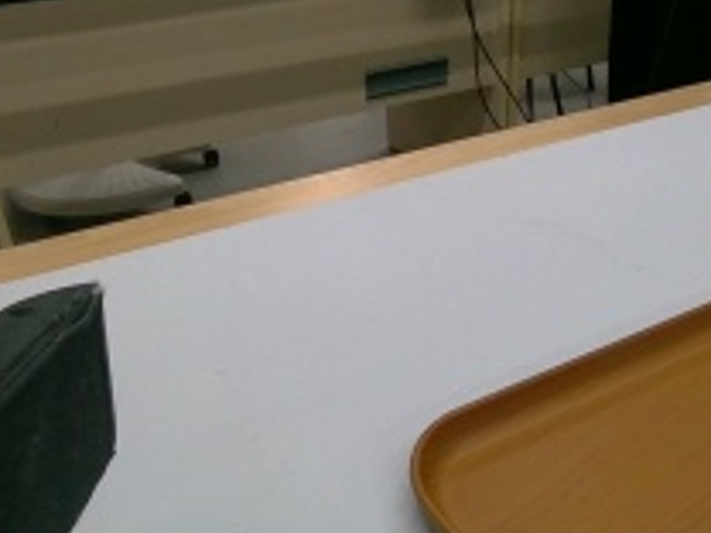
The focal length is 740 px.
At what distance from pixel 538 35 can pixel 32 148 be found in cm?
109.8

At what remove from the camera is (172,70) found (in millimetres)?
1368

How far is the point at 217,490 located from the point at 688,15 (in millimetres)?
1431

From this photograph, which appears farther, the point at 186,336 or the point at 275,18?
the point at 275,18

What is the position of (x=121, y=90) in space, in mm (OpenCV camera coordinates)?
(-426, -320, 1345)

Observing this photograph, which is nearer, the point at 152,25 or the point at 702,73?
the point at 152,25

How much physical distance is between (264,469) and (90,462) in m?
0.175

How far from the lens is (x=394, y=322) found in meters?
0.336

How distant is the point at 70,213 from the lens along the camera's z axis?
5.928 ft

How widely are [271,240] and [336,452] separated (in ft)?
0.588

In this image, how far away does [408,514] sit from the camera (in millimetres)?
235

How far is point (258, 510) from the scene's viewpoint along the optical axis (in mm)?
240

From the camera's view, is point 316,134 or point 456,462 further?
point 316,134

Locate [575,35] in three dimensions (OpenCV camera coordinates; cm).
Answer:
(50.9, -53.4, 172.2)

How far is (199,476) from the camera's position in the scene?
0.255 metres

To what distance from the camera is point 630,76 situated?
151.7cm

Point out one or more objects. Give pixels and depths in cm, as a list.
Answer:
- tray (651,531): 22.0 cm

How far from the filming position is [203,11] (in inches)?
52.92
